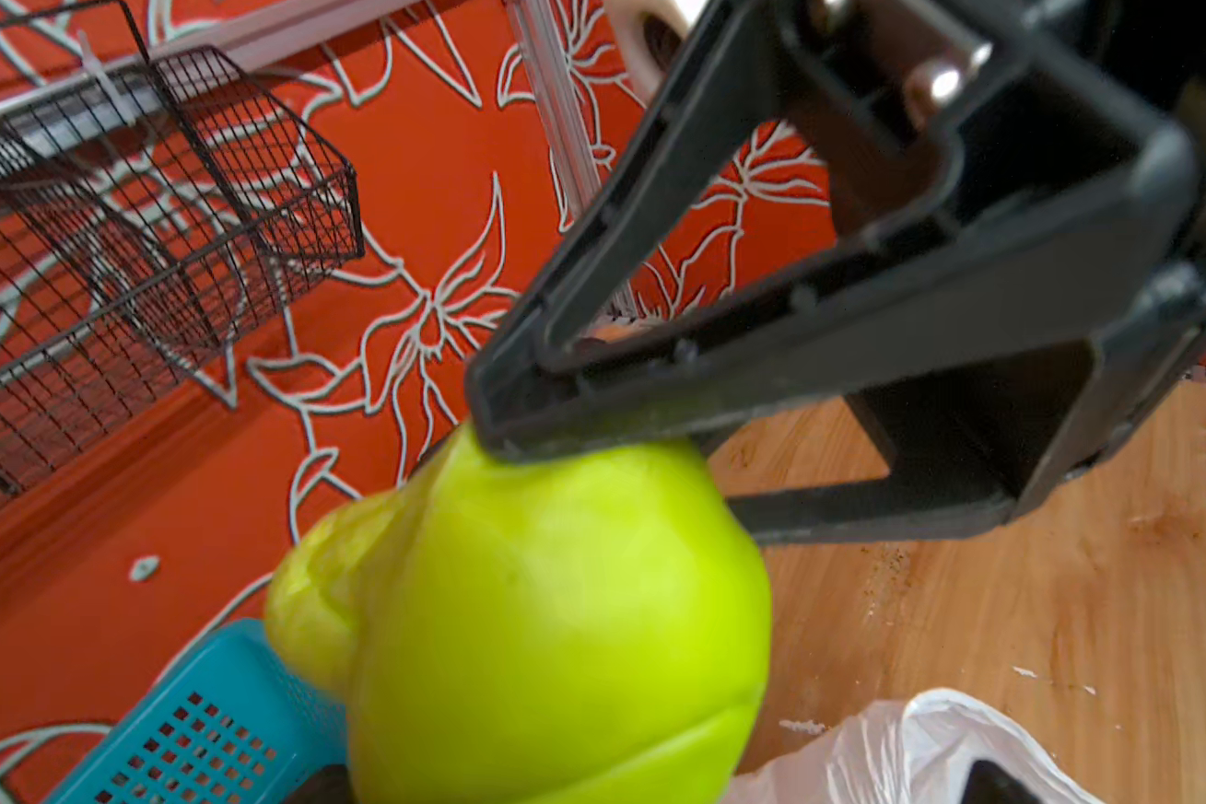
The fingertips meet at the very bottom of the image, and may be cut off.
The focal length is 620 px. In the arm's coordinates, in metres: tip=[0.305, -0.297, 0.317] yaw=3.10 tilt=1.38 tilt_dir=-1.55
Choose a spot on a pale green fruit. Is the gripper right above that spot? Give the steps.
Pale green fruit: pixel (526, 616)
Spot straight below the gripper: (649, 799)
Gap right in the image: about -0.003 m
Gap up in the image: about 0.003 m
Image right, in the arm's axes = (cos(yaw), sin(yaw)) = (cos(3.10), sin(3.10)) = (-0.999, 0.042)
Image up, in the arm's axes = (-sin(yaw), cos(yaw)) = (-0.042, -0.999)
Move = gap right * image right + gap up * image up = -0.003 * (-0.999, 0.042) + 0.003 * (-0.042, -0.999) = (0.003, -0.003) m
Target = tip + move = (0.305, -0.297) + (0.003, -0.003) = (0.308, -0.300) m
Length of the move = sqrt(0.003^2 + (-0.003)^2) = 0.004 m
Lined up (within 0.02 m)? 0.004 < 0.02, so yes
